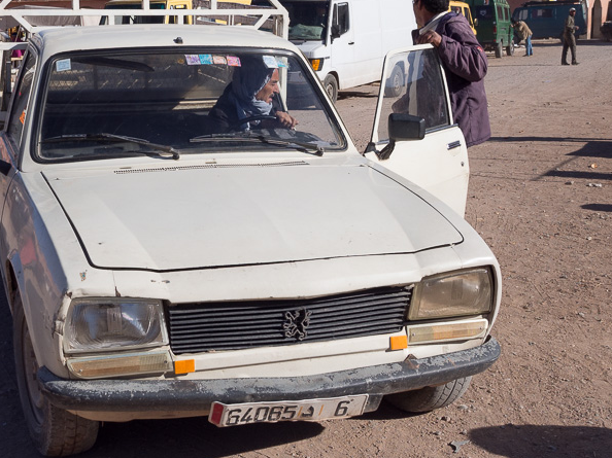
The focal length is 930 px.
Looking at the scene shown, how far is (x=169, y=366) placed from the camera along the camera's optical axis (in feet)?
10.6

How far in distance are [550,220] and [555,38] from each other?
144 feet

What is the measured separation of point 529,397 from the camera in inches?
174

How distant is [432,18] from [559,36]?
45.0m

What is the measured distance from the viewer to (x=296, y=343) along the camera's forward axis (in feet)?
11.1

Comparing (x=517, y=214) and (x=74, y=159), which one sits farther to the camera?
(x=517, y=214)

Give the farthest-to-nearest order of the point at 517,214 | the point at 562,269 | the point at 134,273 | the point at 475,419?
the point at 517,214, the point at 562,269, the point at 475,419, the point at 134,273

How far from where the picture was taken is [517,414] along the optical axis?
4245 millimetres

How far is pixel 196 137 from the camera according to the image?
4467mm

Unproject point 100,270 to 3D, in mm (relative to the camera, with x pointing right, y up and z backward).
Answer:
(-704, -141, -3174)

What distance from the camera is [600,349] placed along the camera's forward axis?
5.03m

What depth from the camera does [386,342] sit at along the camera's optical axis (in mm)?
3507

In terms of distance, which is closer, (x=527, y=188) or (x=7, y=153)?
(x=7, y=153)

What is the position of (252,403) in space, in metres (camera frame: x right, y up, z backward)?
(-0.19, -0.61, -3.27)

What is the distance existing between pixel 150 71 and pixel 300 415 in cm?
213

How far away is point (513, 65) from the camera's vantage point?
103 feet

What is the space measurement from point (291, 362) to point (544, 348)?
2136 millimetres

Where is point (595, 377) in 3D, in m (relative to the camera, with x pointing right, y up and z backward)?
(1.41, -0.73, -4.66)

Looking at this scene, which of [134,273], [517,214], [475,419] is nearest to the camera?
[134,273]

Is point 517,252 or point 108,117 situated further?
point 517,252

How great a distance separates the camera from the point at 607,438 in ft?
13.1

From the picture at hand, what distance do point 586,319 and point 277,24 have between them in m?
3.17

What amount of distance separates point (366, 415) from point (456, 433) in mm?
408
